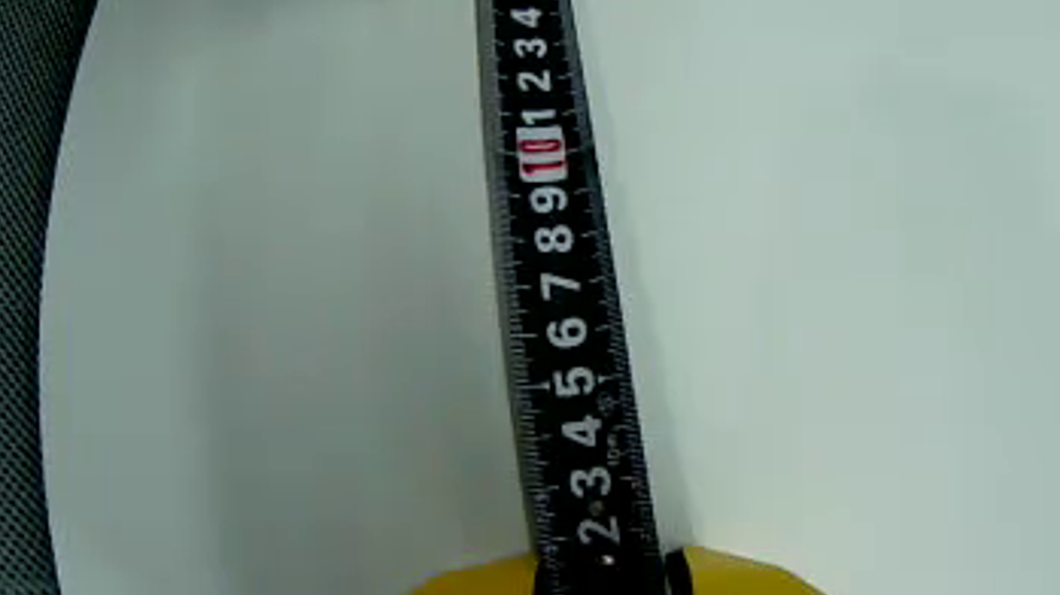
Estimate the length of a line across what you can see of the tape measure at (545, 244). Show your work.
Real size ≈ 2.3 cm
Endpoints: (497, 252), (608, 234)
Apparent size = √((608 − 497)² + (252 − 234)²) = 112 px
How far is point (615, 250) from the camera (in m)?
0.145
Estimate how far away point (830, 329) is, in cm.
13.7
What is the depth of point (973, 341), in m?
0.134
